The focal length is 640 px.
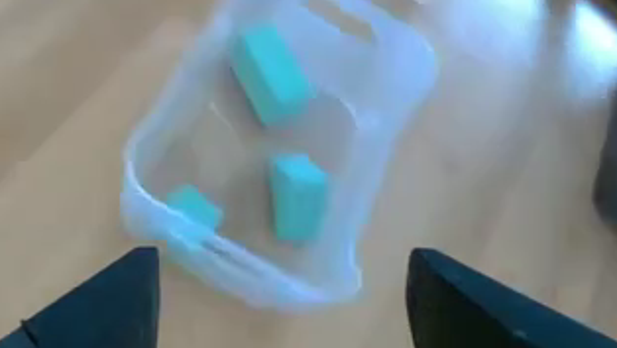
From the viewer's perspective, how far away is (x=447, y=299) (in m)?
0.094

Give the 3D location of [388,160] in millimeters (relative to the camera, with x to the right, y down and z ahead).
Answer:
(57, -10, 488)

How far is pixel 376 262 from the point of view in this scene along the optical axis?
0.447m

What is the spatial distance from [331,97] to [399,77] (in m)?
0.054

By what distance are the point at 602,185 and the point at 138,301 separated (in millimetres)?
544

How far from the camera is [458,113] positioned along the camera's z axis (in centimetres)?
54.0

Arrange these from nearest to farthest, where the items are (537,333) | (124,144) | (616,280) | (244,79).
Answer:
(537,333) → (124,144) → (244,79) → (616,280)

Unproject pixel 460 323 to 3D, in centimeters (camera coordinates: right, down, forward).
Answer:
(2.0, 2.0, 9.0)

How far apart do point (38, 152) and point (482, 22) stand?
0.413m

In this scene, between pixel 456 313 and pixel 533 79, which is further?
pixel 533 79

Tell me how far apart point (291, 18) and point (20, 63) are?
0.596ft

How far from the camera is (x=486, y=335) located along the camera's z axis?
83 mm

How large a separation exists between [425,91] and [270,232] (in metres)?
0.197

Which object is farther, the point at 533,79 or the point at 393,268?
the point at 533,79

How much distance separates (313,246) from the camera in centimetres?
42.9

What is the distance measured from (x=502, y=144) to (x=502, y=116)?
0.028 m

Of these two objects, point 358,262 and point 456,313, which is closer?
point 456,313

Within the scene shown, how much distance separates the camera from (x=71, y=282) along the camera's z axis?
0.348 m

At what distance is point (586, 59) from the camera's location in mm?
644

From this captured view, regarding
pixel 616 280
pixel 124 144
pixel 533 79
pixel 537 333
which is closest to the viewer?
pixel 537 333

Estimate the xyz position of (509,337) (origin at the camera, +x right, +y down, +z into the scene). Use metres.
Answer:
(0.023, 0.019, 0.079)

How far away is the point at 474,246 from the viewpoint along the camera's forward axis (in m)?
0.491

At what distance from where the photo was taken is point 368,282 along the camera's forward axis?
43.7cm
